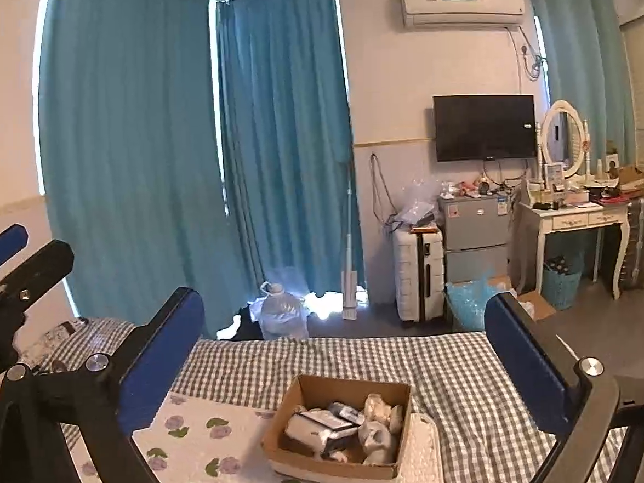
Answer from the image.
To fit around the white suitcase at (x=417, y=252), the fingers should spread 11 inches.
Comparing the cardboard box at (x=289, y=458) with the white suitcase at (x=417, y=252), the nearer to the camera is the cardboard box.
The Euclidean distance from the grey-and-white checked bedspread at (x=493, y=448) to the white suitcase at (x=417, y=252) measures 58 inches.
